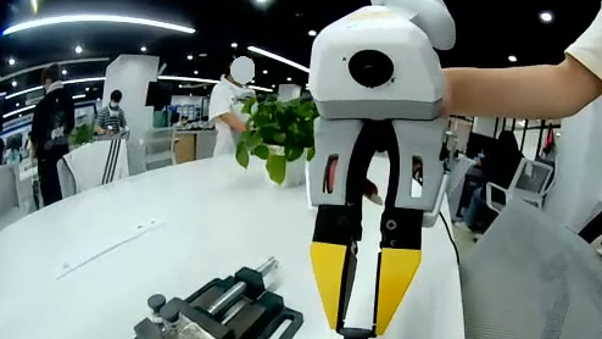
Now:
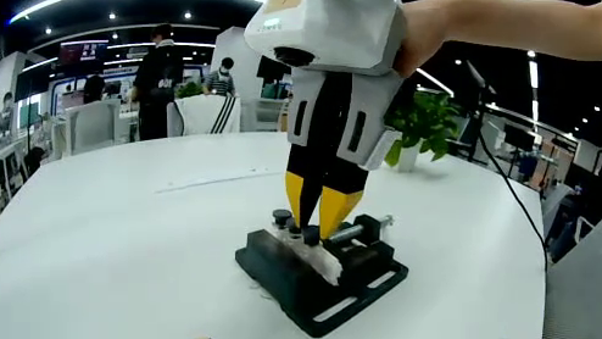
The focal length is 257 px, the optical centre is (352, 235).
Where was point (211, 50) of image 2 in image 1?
[102, 83]
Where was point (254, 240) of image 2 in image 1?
[139, 335]
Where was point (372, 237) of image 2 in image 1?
[257, 289]
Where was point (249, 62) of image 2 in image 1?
[137, 91]
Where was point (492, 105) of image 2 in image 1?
hidden
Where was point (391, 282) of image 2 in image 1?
[287, 335]
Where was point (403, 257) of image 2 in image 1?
[295, 302]
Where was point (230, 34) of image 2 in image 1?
[119, 63]
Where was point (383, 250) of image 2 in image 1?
[271, 302]
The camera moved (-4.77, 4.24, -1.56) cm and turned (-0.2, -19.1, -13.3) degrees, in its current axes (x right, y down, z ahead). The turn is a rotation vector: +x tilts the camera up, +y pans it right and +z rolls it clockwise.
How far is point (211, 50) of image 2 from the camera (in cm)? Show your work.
In image 1: (102, 83)
Lens distortion: too large to triangulate
Estimated depth ≈ 374.6 cm
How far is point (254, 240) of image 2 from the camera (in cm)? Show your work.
In image 1: (139, 335)
Lens distortion: too large to triangulate
Estimated depth ≈ 22.2 cm
